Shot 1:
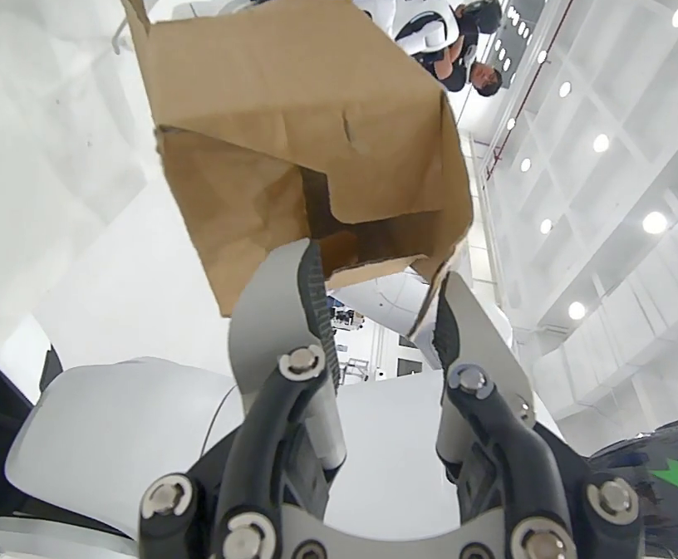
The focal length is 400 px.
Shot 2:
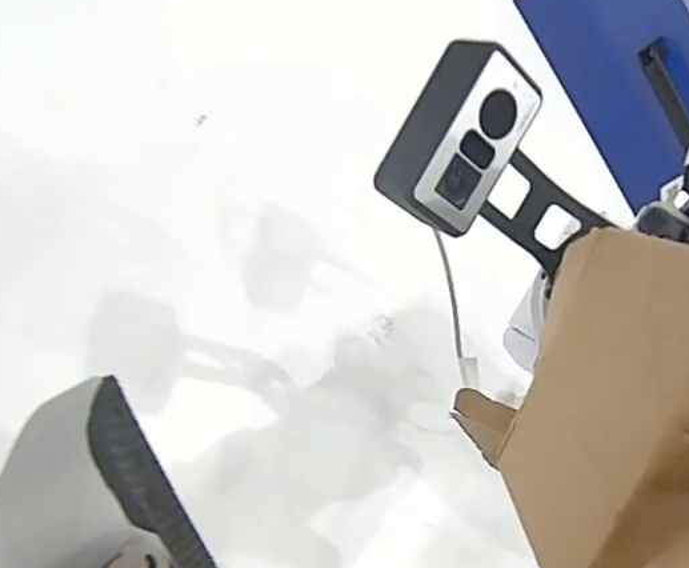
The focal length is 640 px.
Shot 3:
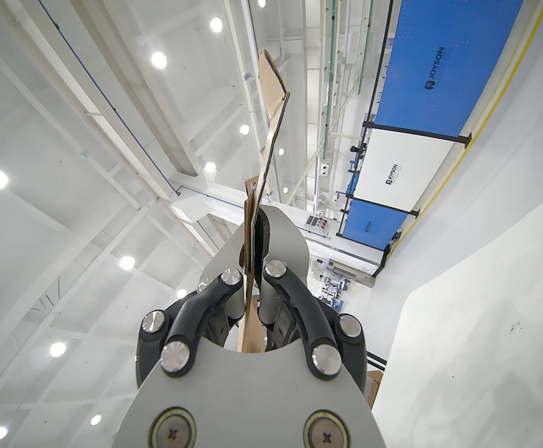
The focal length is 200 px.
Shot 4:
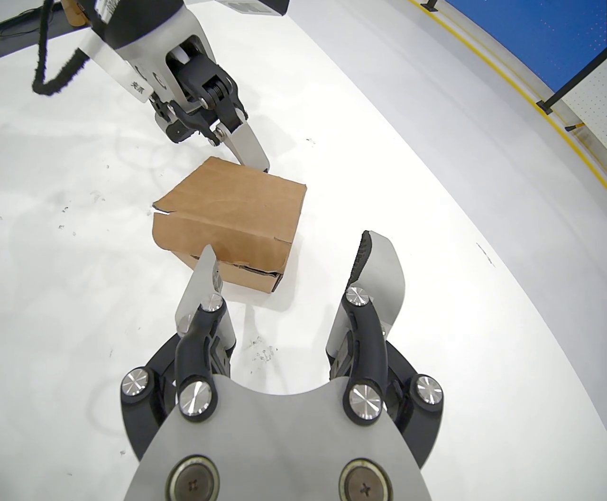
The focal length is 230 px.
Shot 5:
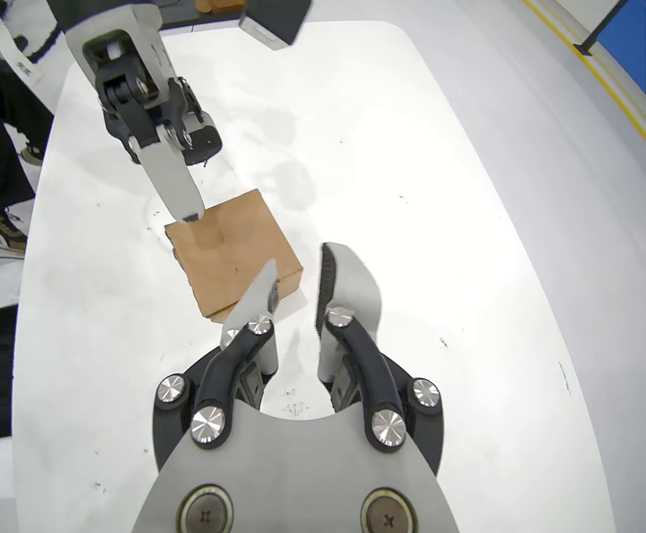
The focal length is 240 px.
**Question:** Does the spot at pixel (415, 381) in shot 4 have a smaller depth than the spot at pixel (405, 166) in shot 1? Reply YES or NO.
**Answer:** YES.

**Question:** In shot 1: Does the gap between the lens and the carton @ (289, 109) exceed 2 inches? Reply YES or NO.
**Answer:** YES.

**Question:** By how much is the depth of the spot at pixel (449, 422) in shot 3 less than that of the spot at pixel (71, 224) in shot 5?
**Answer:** 2.8 inches.

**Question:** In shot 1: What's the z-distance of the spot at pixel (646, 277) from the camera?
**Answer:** Roughly 163.9 inches.

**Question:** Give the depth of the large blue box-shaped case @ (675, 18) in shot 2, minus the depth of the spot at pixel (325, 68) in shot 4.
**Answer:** 12.4 inches.

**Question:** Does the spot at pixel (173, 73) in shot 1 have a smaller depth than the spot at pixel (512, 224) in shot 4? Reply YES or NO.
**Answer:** YES.

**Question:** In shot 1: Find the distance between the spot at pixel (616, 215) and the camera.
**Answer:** Roughly 175.8 inches.

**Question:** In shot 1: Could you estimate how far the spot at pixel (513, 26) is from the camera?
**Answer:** Roughly 257.3 inches.

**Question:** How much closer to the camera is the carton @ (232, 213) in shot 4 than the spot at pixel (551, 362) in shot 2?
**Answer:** 2.2 inches.

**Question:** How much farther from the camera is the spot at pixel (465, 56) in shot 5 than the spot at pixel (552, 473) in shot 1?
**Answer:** 53.1 inches.

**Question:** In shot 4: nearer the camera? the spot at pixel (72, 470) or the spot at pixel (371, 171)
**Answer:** The spot at pixel (72, 470).

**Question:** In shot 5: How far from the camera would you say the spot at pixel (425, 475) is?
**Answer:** Roughly 2.0 inches.

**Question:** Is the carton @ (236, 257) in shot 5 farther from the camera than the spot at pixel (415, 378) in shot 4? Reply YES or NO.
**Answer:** YES.

